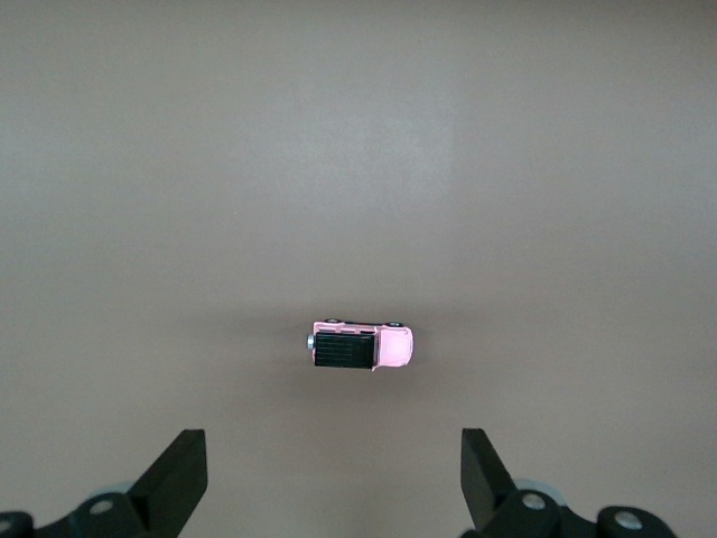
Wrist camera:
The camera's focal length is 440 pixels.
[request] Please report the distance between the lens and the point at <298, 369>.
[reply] 57.4 centimetres
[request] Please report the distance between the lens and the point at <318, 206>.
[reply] 54.9 centimetres
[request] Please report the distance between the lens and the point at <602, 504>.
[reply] 59.9 centimetres
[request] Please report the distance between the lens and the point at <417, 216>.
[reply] 55.2 centimetres
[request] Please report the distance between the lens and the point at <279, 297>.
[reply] 56.2 centimetres
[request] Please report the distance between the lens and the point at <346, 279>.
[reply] 56.1 centimetres
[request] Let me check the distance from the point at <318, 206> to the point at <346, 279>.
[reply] 9.9 centimetres
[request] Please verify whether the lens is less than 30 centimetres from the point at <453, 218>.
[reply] No
